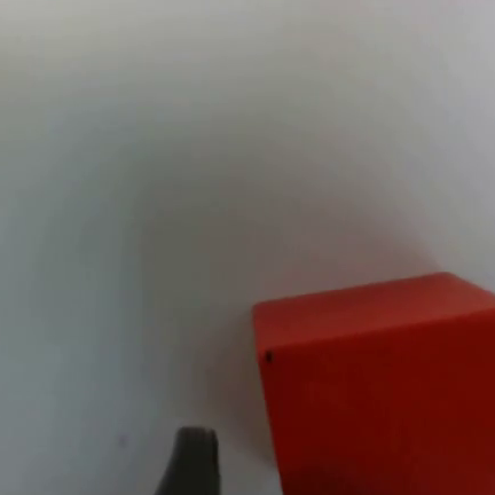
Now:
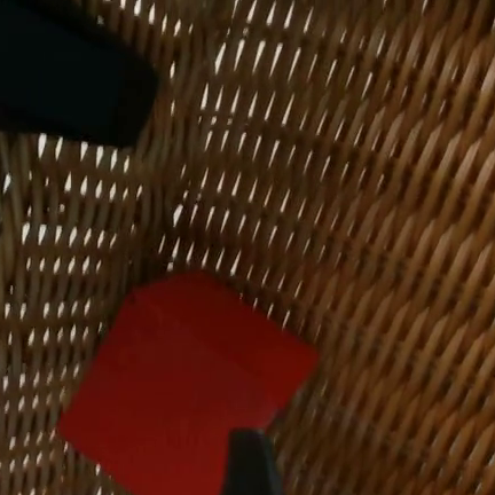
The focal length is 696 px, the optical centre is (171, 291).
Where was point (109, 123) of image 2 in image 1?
out of view
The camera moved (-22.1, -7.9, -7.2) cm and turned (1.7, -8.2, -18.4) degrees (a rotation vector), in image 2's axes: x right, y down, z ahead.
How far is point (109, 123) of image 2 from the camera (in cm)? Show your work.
Same point in image 1: out of view, so can't triangulate
Depth by eye ≈ 17.7 cm
